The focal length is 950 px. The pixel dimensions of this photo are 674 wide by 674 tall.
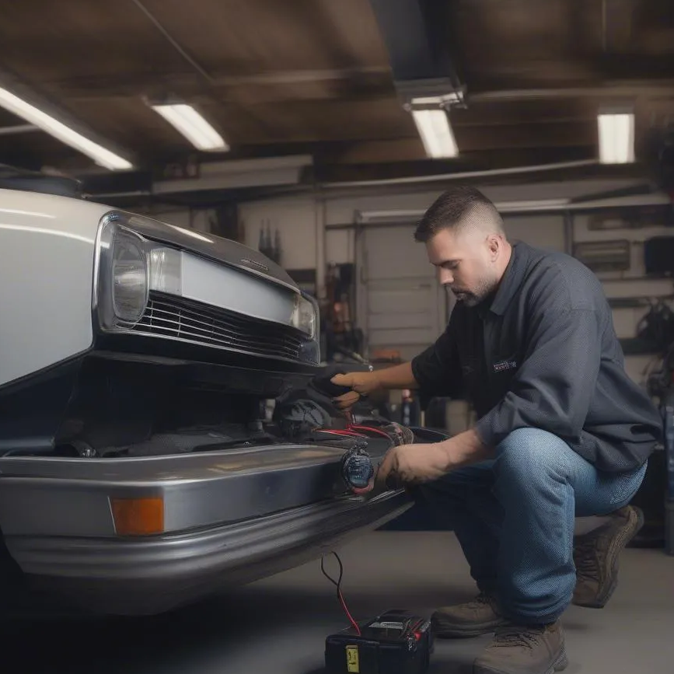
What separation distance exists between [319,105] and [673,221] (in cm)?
308

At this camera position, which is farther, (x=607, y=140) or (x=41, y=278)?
(x=607, y=140)

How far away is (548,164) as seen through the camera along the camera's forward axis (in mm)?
8234

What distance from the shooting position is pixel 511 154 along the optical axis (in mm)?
8354

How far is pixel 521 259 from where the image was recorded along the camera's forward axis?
239 cm

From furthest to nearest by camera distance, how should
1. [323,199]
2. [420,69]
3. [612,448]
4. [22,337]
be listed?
[323,199], [420,69], [612,448], [22,337]

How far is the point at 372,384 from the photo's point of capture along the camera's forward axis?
109 inches

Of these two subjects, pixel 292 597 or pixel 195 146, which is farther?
pixel 195 146

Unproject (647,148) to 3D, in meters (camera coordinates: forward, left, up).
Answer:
(7.90, -2.57, 1.56)

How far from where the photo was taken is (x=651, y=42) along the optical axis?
598cm

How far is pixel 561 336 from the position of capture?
211 cm

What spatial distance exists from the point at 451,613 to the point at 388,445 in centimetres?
47

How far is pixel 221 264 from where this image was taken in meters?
2.05

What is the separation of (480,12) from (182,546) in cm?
458

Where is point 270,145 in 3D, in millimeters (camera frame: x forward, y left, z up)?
(8579, 592, 1714)

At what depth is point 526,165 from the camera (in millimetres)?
8282

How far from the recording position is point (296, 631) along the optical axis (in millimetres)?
2583

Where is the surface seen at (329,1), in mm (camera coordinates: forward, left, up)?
(5277, 43, 1849)

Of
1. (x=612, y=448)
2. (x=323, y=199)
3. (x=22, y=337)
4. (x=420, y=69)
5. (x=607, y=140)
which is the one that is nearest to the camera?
(x=22, y=337)

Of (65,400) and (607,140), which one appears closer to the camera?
(65,400)

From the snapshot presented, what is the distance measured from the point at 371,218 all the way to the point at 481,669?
22.4 feet

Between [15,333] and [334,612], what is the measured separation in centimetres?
155

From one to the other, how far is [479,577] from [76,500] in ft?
4.67
